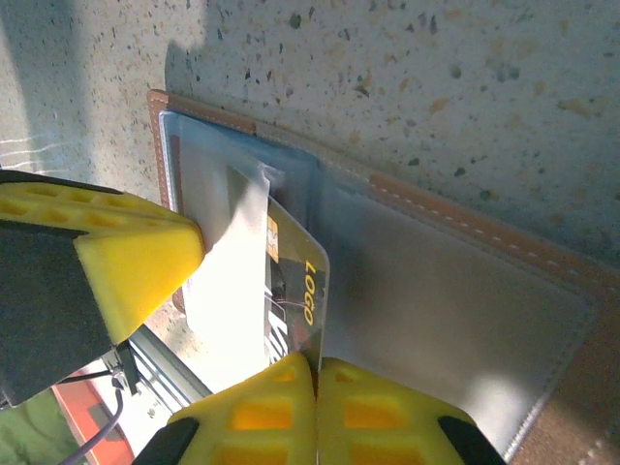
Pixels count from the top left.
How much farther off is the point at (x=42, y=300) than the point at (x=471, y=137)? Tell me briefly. I'd say 1.2 inches.
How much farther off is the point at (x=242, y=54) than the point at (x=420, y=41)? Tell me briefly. I'd say 1.4 inches.
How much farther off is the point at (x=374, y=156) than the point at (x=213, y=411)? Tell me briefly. I'd say 0.8 inches.
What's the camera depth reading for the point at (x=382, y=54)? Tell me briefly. About 3.0 inches.
